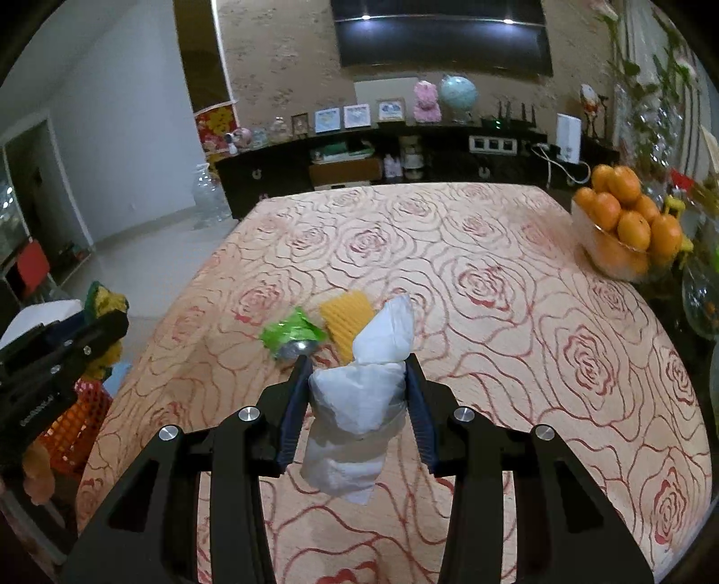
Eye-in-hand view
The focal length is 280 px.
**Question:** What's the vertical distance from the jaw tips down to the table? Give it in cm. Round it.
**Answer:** I'd estimate 8cm.

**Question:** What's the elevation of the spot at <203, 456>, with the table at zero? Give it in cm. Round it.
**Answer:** Its height is 12cm.

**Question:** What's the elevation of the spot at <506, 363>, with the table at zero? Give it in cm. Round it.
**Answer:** Its height is 0cm.

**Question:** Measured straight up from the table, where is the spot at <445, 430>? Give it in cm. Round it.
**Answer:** Its height is 11cm.

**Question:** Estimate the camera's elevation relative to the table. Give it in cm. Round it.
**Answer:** The camera is at 19cm.

